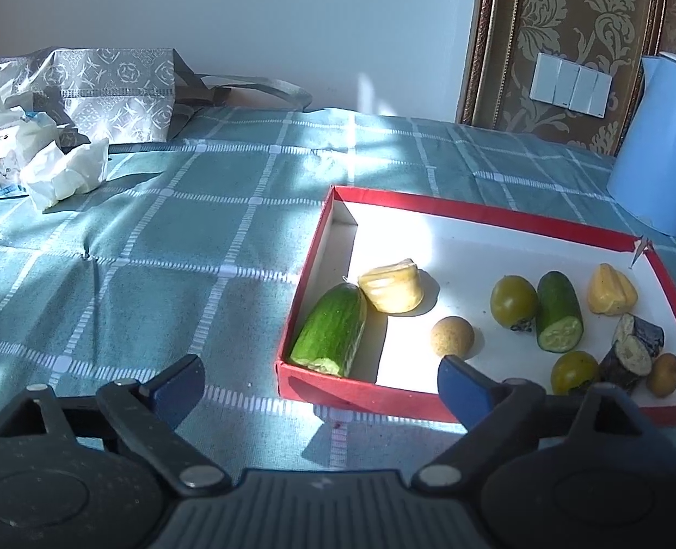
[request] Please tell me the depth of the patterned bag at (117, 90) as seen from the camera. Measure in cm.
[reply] Roughly 41.0 cm from the viewpoint.
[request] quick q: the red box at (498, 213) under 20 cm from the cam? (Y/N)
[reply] N
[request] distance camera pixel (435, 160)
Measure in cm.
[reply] About 47.4 cm.
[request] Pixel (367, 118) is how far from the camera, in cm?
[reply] The camera is 55.7 cm from pixel (367, 118).
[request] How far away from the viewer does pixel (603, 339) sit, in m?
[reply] Around 0.264 m.
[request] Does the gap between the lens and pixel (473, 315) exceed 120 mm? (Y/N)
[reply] Y
